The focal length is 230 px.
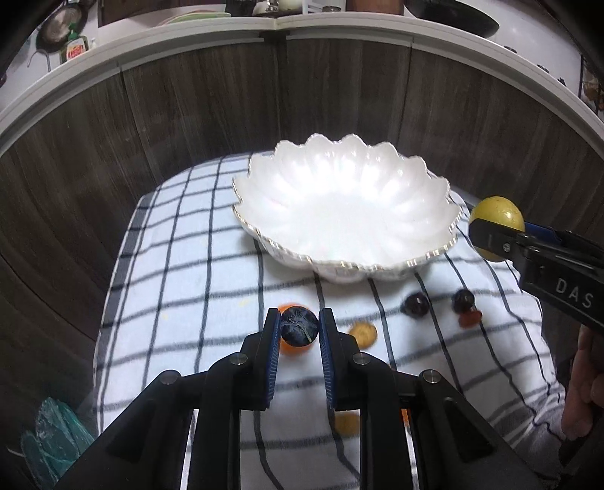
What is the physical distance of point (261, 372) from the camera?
7.1cm

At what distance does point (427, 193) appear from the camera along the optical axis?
0.941 ft

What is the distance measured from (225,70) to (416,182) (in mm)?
504

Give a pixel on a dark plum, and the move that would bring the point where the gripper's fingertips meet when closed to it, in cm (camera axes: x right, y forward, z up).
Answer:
(299, 326), offset (0.1, -1.4, -0.2)

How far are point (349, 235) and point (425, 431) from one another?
0.253 m

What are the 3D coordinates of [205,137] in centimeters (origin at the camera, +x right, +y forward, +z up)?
(-22.9, 48.6, 29.3)

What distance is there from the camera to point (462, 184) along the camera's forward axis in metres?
0.445

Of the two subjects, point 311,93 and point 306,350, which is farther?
point 311,93

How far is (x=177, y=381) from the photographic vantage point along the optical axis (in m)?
0.059

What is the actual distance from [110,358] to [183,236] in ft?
0.630

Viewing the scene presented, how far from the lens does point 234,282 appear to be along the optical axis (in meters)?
0.251

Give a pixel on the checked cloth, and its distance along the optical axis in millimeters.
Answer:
(189, 287), 245 millimeters

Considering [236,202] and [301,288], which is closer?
[301,288]

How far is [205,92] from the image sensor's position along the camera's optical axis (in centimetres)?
40.9

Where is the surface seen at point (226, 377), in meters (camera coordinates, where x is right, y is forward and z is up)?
(-0.023, 0.063, -0.038)

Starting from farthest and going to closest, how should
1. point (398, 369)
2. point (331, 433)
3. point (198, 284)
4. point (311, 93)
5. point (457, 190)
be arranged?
point (311, 93) → point (457, 190) → point (198, 284) → point (398, 369) → point (331, 433)

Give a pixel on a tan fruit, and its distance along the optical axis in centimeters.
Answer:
[363, 334], 18.7 centimeters

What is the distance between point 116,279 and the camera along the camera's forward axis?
0.796 ft

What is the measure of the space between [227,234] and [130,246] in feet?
0.518

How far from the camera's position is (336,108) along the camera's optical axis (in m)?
0.523
